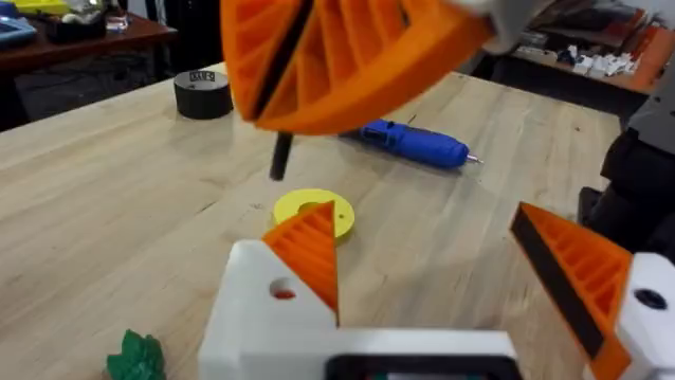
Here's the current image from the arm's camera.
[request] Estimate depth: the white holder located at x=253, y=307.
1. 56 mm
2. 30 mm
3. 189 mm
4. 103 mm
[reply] 4.
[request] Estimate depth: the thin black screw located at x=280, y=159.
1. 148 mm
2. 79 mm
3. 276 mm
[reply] 1.
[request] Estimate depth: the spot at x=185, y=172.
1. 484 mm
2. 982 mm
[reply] 1.
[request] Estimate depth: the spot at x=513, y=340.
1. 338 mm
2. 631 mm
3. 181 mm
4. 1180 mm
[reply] 1.
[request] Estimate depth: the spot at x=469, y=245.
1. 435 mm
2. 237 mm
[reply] 1.
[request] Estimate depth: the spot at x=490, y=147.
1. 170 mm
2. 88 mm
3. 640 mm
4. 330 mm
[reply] 3.
